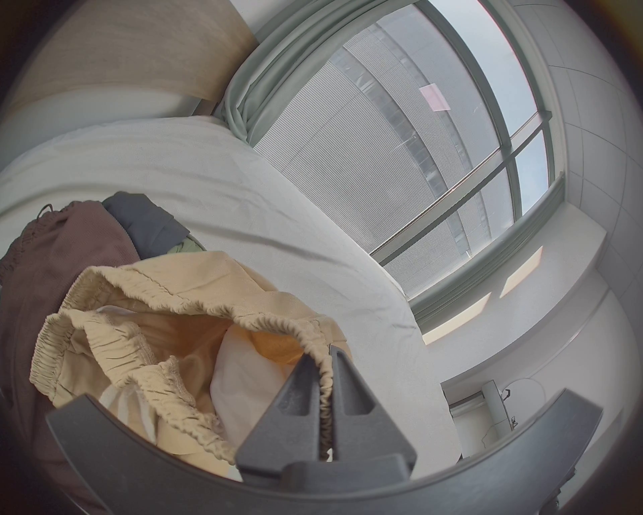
Prompt: Tell me if the point at (459, 241) is beyond 250 centimeters from the camera.
Response: no

Prompt: Where along the depth axis is the point at (438, 338), counting from the camera, in centimetres?
Response: about 167.3 centimeters

Prompt: distance from camera to the point at (313, 260), in centimetres?
Response: about 59.5 centimeters

Prompt: How much more remote from the camera is the point at (446, 348) than the point at (179, 172), in centimetres?
Response: about 120.0 centimeters

Prompt: depth from camera for the point at (335, 178)
Use centimetres.
Response: about 114.1 centimeters

